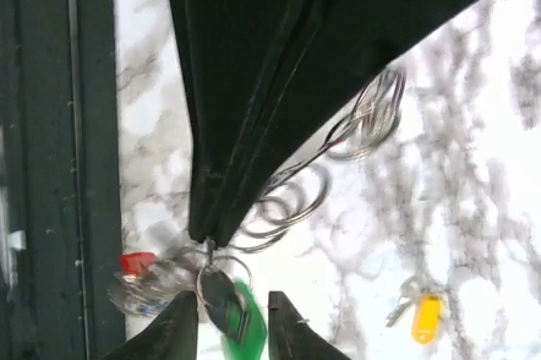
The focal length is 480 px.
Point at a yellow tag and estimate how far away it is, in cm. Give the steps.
Location: (429, 307)
Edge pixels: (421, 344), (431, 294)
Apparent span = √((431 - 421)² + (344 - 294)²) = 51 px
Real span ≈ 4.9 cm
Distance from the camera = focal length · real span / apparent span = 480 · 4.9 / 51 = 46.1 cm
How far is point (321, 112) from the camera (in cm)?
10.1
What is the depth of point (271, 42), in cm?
8.5
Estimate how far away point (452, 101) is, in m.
0.442
